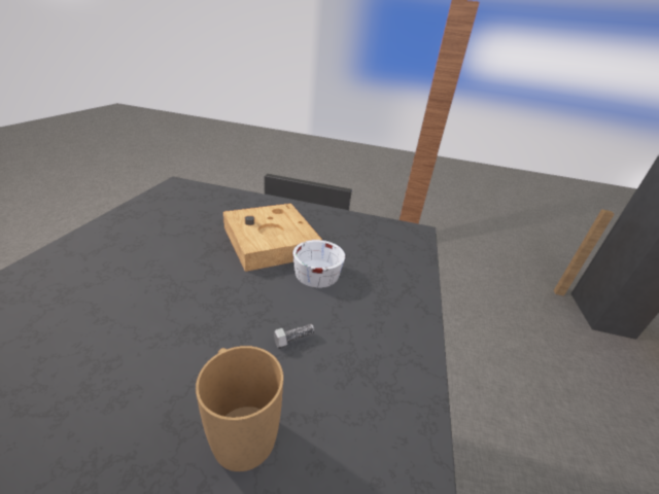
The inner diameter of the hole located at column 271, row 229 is 5.5 cm.
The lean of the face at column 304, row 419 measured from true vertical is 90°.
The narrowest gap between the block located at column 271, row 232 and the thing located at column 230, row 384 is 25.5 cm.
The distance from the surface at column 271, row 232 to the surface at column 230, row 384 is 38.2 cm.
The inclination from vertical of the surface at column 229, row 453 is 4°.
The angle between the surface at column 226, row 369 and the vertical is 1°.
